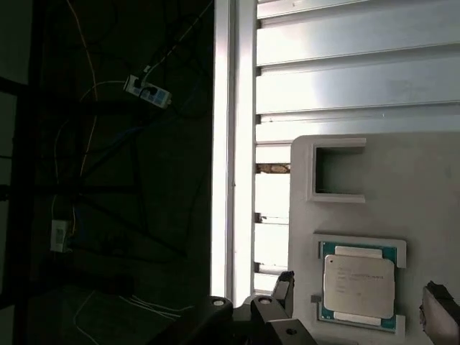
<question>Please work out how wide the power strip near (x=152, y=93) is.
A) 0.073 metres
B) 0.035 metres</question>
<answer>A) 0.073 metres</answer>
